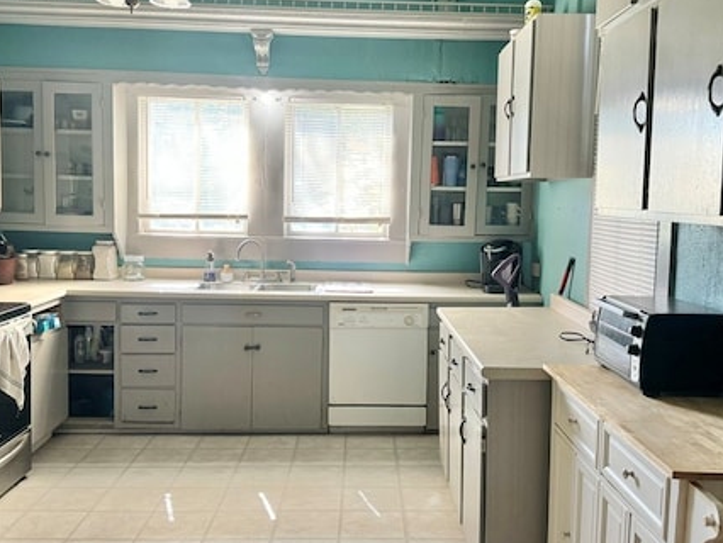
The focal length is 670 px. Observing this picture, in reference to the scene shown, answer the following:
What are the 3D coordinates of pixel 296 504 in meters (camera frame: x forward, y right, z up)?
(3.32, -0.32, -1.15)

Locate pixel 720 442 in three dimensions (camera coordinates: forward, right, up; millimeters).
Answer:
(1539, 834, -396)

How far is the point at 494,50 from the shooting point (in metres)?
4.48

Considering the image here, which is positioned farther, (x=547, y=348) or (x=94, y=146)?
(x=94, y=146)

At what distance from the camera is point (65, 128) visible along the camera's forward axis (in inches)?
177

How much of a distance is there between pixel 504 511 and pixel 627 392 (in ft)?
2.39

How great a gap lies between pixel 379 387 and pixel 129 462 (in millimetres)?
1521

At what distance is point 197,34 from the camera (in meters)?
4.49

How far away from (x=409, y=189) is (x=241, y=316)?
1.41 metres

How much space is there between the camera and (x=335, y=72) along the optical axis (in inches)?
178

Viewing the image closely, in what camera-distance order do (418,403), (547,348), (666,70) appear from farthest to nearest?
(418,403) > (547,348) > (666,70)

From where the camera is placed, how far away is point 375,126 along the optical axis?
15.2 feet

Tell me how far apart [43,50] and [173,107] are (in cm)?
90

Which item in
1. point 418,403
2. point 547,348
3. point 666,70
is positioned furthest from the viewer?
point 418,403

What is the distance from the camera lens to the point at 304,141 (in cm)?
462

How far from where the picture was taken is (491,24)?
4181 millimetres

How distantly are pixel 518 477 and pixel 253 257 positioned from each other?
277 centimetres

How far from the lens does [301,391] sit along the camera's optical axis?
4227mm

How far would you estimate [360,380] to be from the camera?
4221 mm

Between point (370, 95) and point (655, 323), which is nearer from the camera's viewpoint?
point (655, 323)

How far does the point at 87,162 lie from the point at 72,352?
1282 millimetres

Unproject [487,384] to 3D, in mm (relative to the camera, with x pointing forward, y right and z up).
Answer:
(2359, 448, -398)

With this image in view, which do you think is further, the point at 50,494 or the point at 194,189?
the point at 194,189
